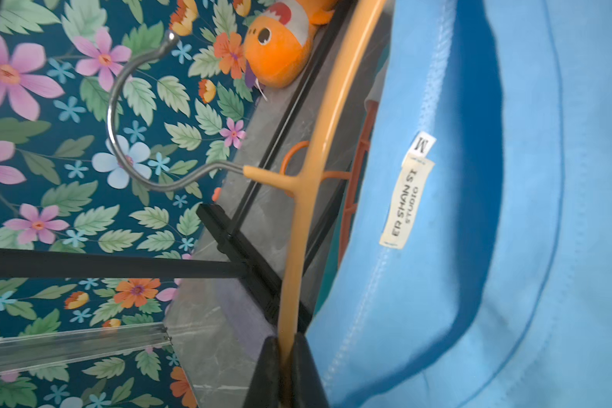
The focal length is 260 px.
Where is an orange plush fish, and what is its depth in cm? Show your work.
Pixel: (278, 43)
Opposite edges: (261, 13), (312, 42)
Apparent size = √((312 - 261)² + (42 - 13)²) = 59 px
Physical size ≈ 8.8 cm
Distance from the camera = focal length · physical size / apparent size = 260 · 8.8 / 59 = 38.8 cm
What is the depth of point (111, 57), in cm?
37.4
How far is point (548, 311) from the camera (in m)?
0.085
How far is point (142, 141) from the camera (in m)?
0.445
